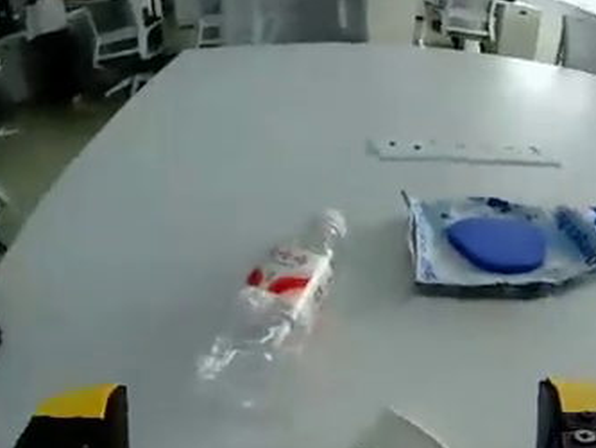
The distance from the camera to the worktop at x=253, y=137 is 52cm.
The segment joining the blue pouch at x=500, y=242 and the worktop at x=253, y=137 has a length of 35cm.
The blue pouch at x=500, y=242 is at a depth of 33cm.
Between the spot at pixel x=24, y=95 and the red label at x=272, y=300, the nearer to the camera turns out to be the red label at x=272, y=300.
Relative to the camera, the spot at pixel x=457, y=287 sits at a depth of 31cm.
